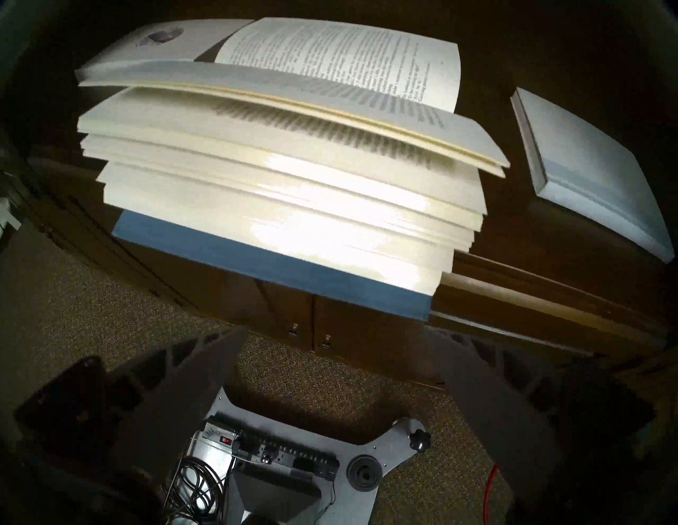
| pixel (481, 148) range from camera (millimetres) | 106 |
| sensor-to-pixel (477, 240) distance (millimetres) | 191 |
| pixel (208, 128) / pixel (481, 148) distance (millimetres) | 132 |
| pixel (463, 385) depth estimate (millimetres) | 82 |
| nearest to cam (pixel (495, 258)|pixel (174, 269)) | pixel (495, 258) |
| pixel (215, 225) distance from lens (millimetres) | 164 |
